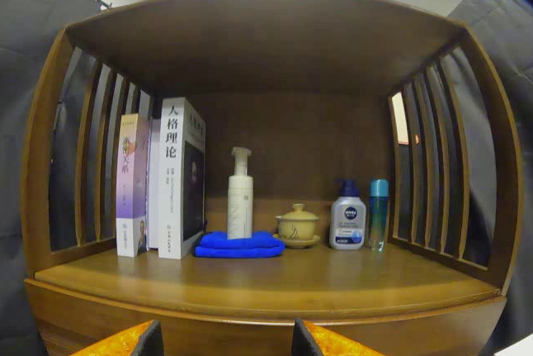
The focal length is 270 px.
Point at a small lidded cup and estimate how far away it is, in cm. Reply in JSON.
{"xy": [298, 225], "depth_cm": 44.6}
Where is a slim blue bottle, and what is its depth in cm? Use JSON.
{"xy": [378, 214], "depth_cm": 43.3}
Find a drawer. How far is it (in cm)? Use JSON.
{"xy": [210, 348], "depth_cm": 20.8}
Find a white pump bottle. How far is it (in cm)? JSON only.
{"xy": [240, 195], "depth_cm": 44.6}
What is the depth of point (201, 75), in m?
0.452
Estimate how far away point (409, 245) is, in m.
0.412
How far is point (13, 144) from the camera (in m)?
0.632
